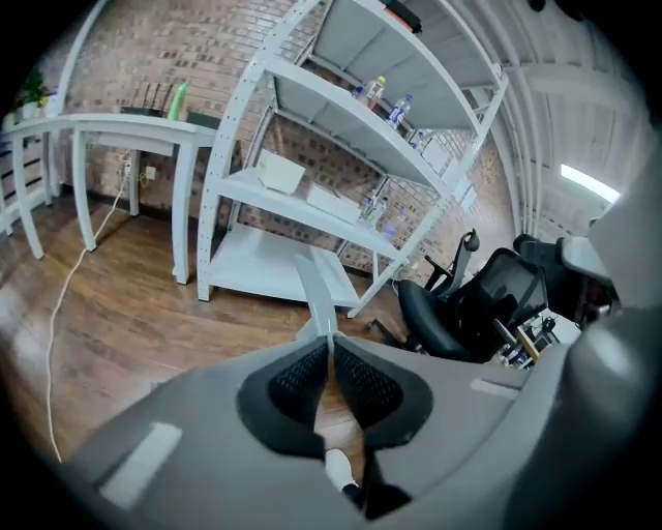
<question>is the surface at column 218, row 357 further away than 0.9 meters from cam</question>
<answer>no</answer>
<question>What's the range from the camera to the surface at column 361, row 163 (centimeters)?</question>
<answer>Approximately 100.9 centimeters.</answer>
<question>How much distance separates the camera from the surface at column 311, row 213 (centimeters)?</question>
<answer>I'd estimate 54.7 centimeters.</answer>
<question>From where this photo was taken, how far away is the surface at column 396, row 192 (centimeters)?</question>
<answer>I'd estimate 120.8 centimeters.</answer>
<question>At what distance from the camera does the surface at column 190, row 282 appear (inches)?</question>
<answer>26.1 inches from the camera.</answer>
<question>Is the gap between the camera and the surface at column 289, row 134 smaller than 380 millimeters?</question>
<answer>no</answer>
